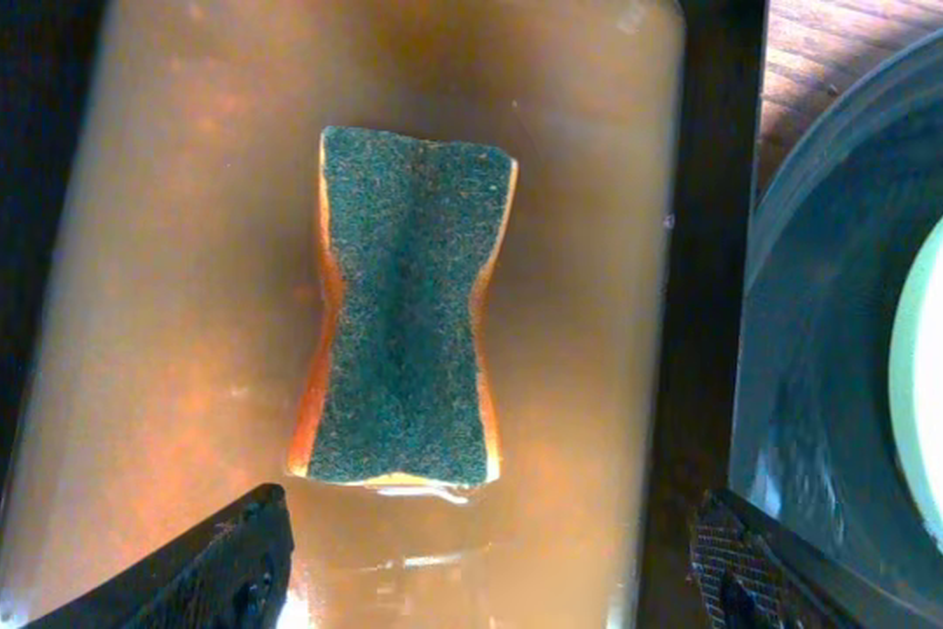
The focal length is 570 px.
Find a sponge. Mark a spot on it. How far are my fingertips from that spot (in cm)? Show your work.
Where the fingertips would meet: at (487, 517), depth ≈ 9.5 cm
Sponge: at (397, 416), depth ≈ 13.8 cm
Forward = object depth - fingertip depth = 13.8 - 9.5 = 4.3 cm
Right of the fingertips ≈ -2.2 cm
Down from the fingertips ≈ -0.9 cm
Total distance = sqrt(forward^2 + right^2 + down^2) = sqrt(4.3^2 + (-2.2)^2 + (-0.9)^2) = 4.9 cm
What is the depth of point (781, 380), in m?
0.190
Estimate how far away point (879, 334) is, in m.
0.199
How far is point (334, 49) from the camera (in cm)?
16.9
